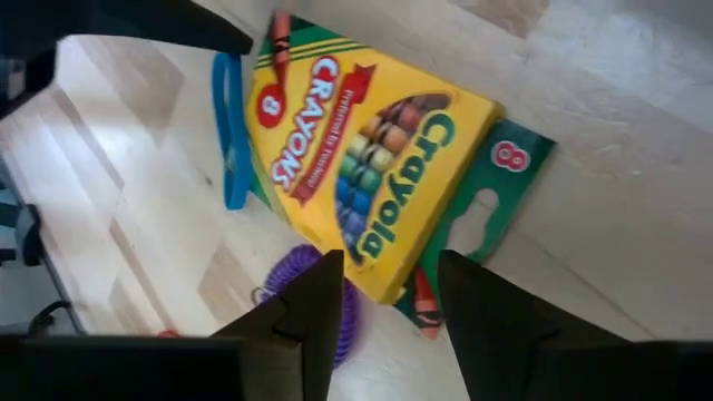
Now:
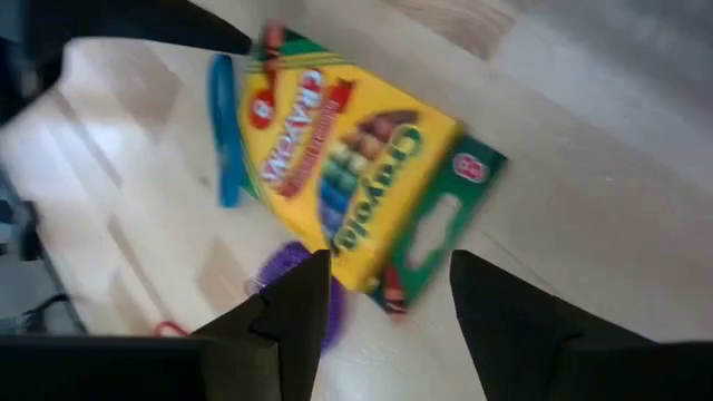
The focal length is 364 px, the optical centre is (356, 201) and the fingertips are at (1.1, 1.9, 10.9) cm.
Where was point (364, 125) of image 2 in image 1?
[386, 114]
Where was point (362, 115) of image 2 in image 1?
[383, 103]
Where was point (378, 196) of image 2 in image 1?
[405, 193]
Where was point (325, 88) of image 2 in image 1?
[341, 77]
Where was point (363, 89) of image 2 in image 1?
[383, 74]
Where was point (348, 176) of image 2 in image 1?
[369, 173]
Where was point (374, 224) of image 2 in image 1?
[402, 226]
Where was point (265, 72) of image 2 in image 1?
[274, 65]
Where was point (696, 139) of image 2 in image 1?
out of view
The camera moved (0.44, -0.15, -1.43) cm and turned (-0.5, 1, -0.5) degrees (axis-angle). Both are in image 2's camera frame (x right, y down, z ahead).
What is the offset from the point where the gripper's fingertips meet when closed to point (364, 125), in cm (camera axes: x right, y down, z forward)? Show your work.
Match in image 1: (386, 114)
Lens distortion: small
Corrected for the turn = (386, 114) rotated by (0.5, -1, 0.5) degrees = (380, 111)
Shift in x = 380 - 364 = 16 px
Pixels from centre = 380 - 356 = 24 px
Depth = (focal length · move right - pixels from centre · move ahead) / shift = (364 · 0.44 - 24 · (-1.43)) / 16 = (160.16 - (-34.32)) / 16 = 194.48 / 16 = 12.2 cm
Right of the camera = (x - centre x) · depth / focal length = (364 - 356) · 12.2 / 364 = 0.3 cm
Down from the camera = (y - centre y) · depth / focal length = (125 - 201) · 12.2 / 364 = -2.5 cm
Offset = (right, down, depth) - fingertips = (0.3, -2.5, 12.2) - (1.1, 1.9, 10.9) = (-0.8, -4.4, 1.3) cm
Would closing now pinch that exact spot? no
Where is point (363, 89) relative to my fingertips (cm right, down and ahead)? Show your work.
Match in image 1: (383, 74)
Lens distortion: small
Corrected for the turn = (383, 74) rotated by (0.5, -1, 0.5) degrees = (378, 71)
Shift in y = 71 - 89 = -18 px
Pixels from centre = 71 - 201 = -130 px
Depth = (focal length · move down - pixels from centre · move ahead) / shift = (364 · (-0.15) - (-130) · (-1.43)) / (-18) = (-54.6 - 185.9) / (-18) = -240.5 / (-18) = 13.4 cm
Right of the camera = (x - centre x) · depth / focal length = (363 - 356) · 13.4 / 364 = 0.3 cm
Down from the camera = (y - centre y) · depth / focal length = (89 - 201) · 13.4 / 364 = -4.1 cm
Offset = (right, down, depth) - fingertips = (0.3, -4.1, 13.4) - (1.1, 1.9, 10.9) = (-0.8, -6.0, 2.5) cm
Would closing now pinch that exact spot? no
